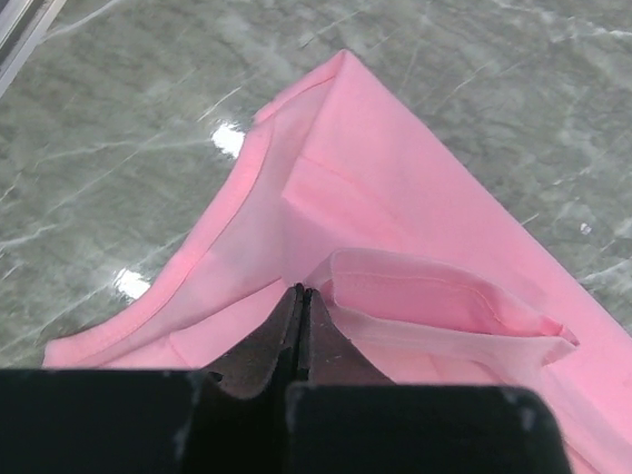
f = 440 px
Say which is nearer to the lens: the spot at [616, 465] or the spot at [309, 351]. the spot at [309, 351]
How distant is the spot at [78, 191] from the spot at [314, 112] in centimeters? around 13.9 cm
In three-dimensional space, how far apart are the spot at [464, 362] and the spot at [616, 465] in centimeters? around 12.6 cm
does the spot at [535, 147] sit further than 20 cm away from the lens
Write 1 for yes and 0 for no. 1
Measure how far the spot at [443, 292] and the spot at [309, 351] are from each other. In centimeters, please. around 16.1 cm
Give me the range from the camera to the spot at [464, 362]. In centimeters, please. around 24.7 cm
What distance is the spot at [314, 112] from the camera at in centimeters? around 24.7 cm
